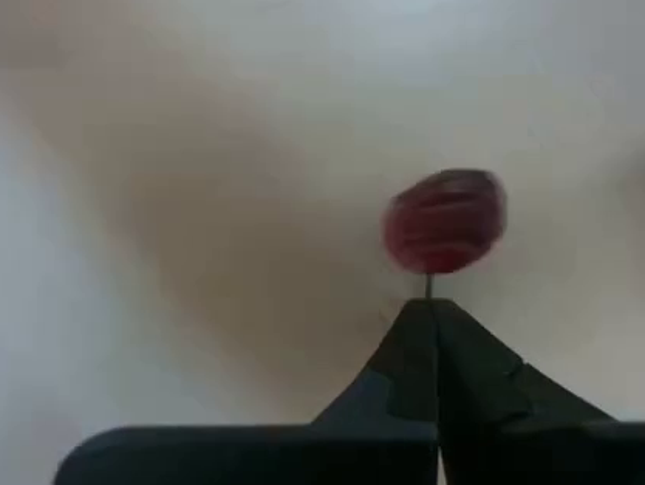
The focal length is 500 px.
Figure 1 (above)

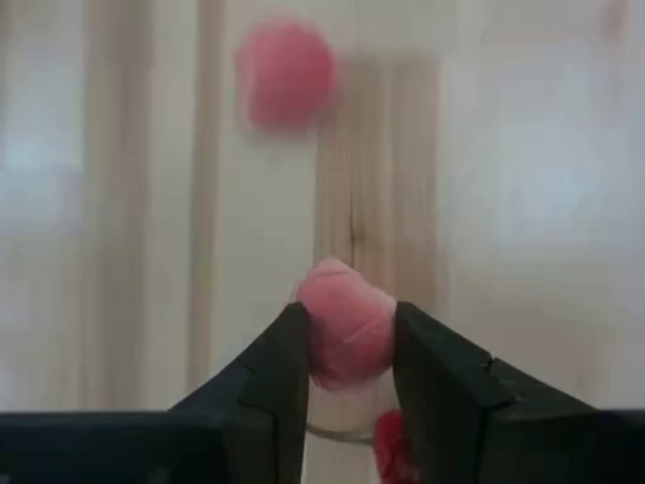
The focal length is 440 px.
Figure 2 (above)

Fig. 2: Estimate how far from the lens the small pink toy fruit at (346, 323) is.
0.094 m
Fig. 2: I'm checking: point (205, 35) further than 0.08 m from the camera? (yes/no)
yes
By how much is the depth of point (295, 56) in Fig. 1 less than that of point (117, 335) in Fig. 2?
0.050 m
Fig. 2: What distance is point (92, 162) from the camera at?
0.153 m
